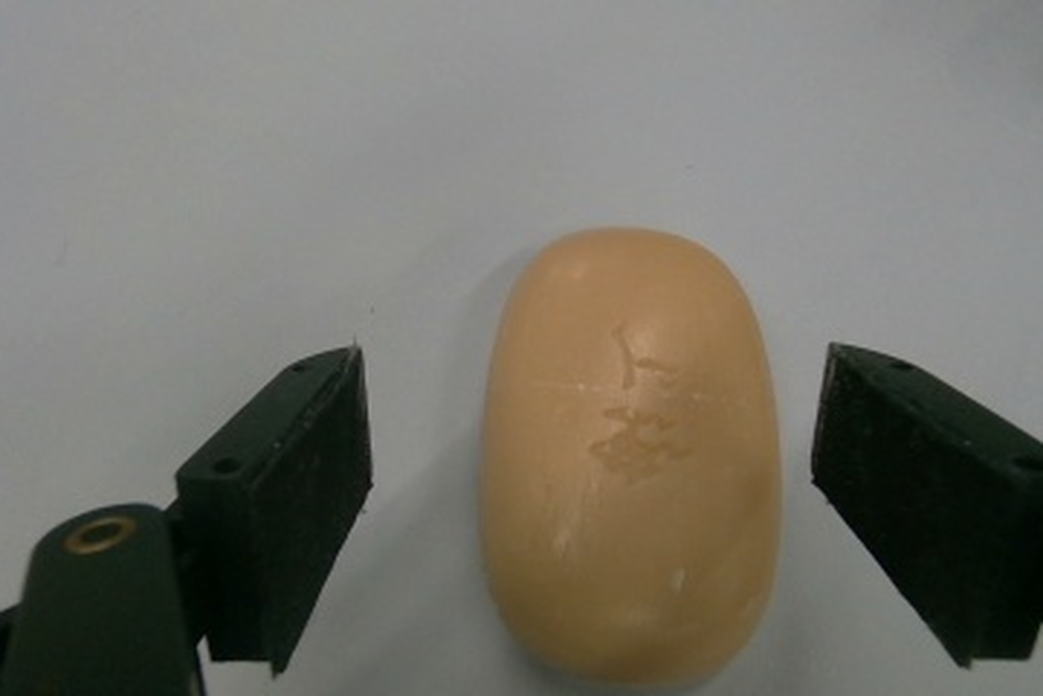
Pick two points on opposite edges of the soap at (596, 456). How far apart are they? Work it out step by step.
Physical size ≈ 5.3 cm
Opposite edges: (485, 456), (777, 456)
Size in the image = 777 - 485 = 292 px
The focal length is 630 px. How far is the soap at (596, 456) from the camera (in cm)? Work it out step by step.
Depth = focal length * physical size / size in the image = 630 * 5.3 / 292 = 11.4 cm
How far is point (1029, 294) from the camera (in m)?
0.155
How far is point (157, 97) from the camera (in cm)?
17.7
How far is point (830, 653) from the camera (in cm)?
12.1
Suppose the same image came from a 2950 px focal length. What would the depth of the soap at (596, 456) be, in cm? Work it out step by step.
Depth = focal length * physical size / size in the image = 2950 * 5.3 / 292 = 53.5 cm
